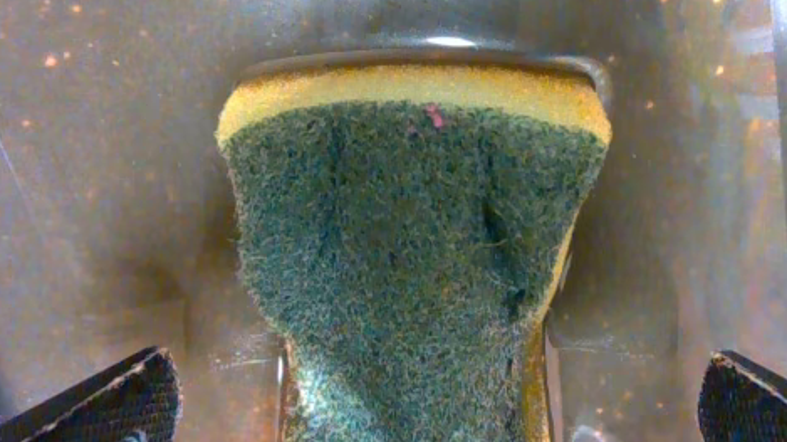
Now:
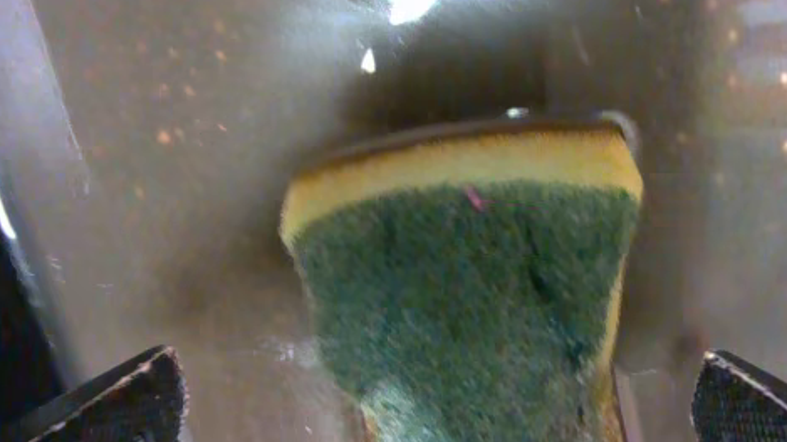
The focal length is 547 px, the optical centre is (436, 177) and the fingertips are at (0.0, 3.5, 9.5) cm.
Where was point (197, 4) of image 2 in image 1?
out of view
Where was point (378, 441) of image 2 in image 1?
[298, 376]
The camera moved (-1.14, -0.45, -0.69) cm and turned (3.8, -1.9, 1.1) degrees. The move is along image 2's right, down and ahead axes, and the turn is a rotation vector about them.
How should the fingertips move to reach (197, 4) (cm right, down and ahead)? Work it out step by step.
In image 1: out of view, so can't triangulate
Depth: about 9.4 cm
Right of the camera = (x - centre x) * depth / focal length = (197 - 436) * 9.4 / 547 = -4.1 cm
Down from the camera = (y - centre y) * depth / focal length = (4 - 177) * 9.4 / 547 = -3.0 cm
From the fingertips = (right, down, depth) - fingertips = (-4.1, -3.0, 9.4) - (0.0, 3.5, 9.5) = (-4.1, -6.5, -0.1) cm
Between the fingers? no
